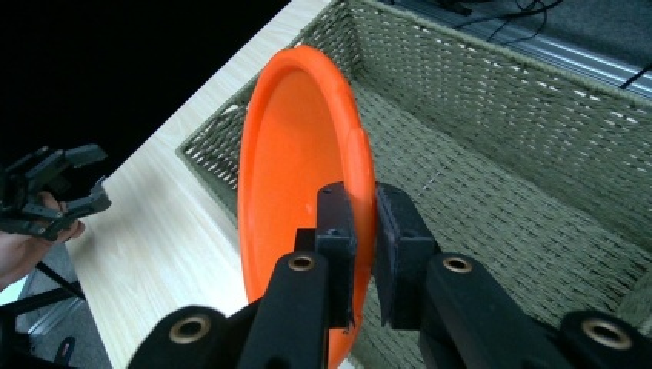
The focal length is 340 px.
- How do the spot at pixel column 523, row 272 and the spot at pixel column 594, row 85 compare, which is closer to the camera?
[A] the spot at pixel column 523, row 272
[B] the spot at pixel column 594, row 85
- [B]
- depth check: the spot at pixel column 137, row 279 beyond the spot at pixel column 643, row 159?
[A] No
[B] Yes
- [B]
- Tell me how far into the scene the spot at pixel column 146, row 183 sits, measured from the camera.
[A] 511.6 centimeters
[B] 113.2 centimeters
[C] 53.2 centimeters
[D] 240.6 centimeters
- [C]
